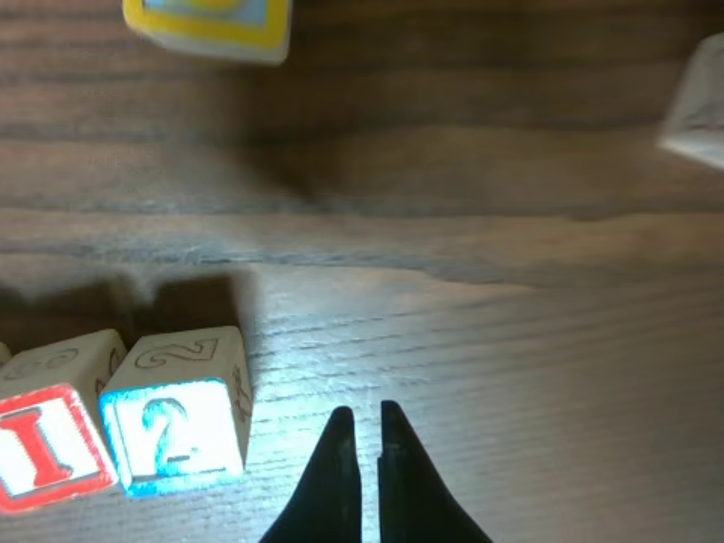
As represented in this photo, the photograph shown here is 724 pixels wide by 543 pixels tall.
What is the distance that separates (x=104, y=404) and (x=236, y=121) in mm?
76

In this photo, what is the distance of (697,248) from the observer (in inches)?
6.00

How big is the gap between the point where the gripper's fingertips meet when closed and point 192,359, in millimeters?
52

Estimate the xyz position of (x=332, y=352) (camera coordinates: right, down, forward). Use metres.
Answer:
(-0.009, 0.024, 0.148)

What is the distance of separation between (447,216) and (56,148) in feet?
0.342

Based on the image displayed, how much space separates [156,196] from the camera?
128mm

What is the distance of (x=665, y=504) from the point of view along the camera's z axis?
182mm

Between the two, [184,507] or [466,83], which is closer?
[466,83]

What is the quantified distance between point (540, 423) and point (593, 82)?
0.107 m

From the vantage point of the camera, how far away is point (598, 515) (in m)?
0.180

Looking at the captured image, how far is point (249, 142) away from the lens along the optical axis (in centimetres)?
12.7

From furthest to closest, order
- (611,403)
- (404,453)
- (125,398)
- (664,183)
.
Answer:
(611,403)
(664,183)
(125,398)
(404,453)

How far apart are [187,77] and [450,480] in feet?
0.485

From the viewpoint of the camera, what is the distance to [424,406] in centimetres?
15.7

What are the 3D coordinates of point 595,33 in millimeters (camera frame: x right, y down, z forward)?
(62, -63, 130)

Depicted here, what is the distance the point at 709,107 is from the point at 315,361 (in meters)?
0.125

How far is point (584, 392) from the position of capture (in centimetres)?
16.3

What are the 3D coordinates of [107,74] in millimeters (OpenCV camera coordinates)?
(-62, -48, 118)

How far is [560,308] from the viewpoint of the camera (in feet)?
0.501

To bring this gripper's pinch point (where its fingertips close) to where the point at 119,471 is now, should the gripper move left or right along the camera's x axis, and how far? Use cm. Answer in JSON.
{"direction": "left", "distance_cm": 5.7}

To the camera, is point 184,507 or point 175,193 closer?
point 175,193

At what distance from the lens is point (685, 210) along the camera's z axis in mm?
148

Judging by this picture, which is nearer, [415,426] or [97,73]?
[97,73]

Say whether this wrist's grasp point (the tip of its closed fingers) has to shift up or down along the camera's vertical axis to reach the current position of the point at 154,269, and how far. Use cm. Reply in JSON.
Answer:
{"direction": "up", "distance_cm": 3.5}

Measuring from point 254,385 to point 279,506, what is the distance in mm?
46

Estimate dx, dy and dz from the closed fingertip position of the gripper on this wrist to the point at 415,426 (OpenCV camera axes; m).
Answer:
(0.019, 0.016, 0.064)

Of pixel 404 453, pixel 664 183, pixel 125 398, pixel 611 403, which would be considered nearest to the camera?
pixel 404 453
